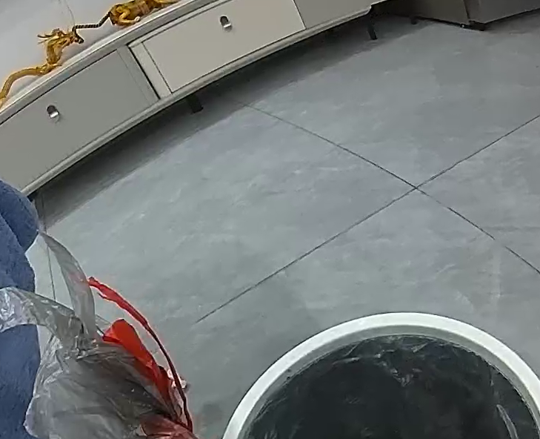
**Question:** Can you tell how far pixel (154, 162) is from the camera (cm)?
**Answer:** 145.0 centimeters, roughly.

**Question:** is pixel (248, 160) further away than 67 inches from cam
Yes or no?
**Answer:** no

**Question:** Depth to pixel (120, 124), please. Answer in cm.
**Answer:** I'd estimate 145.7 centimeters.

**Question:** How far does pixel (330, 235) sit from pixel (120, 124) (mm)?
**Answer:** 903 millimeters

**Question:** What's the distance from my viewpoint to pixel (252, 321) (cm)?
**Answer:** The camera is 76.8 centimeters from pixel (252, 321).

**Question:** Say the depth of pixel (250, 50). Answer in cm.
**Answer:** It's about 157.0 centimeters away.

